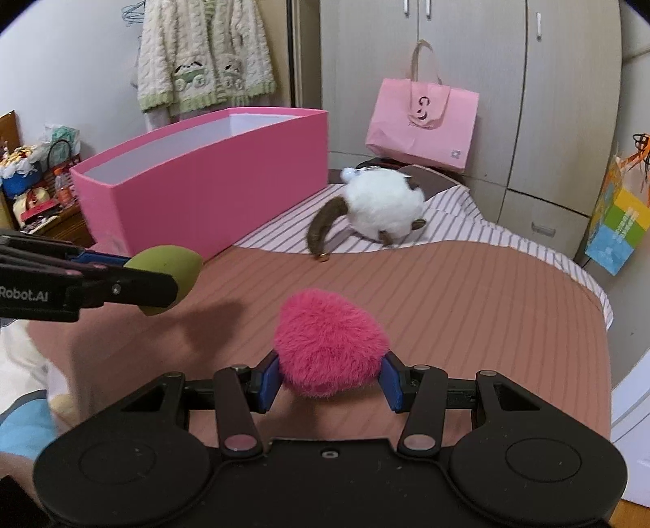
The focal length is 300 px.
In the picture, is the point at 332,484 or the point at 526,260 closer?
the point at 332,484

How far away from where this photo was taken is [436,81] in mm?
750

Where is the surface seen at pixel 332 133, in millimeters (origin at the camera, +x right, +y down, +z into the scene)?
(12, -578, 1035)

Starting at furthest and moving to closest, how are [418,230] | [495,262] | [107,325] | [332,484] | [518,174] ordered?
1. [518,174]
2. [418,230]
3. [495,262]
4. [107,325]
5. [332,484]

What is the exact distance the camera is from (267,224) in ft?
1.089

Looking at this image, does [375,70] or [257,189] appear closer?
[257,189]

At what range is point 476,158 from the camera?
0.849 metres

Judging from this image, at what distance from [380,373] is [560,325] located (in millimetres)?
207

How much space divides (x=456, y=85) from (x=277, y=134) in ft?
2.584

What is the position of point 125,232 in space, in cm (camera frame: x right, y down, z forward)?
(-15.6, -4.2, 19.1)

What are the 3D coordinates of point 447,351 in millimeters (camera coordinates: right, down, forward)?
(84, 45, 199)

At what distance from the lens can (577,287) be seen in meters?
0.254

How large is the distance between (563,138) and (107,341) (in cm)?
114.5

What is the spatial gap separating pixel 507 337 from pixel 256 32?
4.249ft

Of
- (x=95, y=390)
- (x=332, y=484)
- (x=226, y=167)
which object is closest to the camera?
(x=332, y=484)

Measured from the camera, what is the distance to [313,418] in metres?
0.164

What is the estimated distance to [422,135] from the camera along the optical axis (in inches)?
30.43

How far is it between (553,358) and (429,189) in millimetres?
368

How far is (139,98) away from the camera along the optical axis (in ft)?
2.413

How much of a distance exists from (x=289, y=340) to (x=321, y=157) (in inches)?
12.23

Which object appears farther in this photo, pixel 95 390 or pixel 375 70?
pixel 375 70

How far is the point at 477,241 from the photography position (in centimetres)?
30.9

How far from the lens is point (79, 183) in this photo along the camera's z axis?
0.727ft
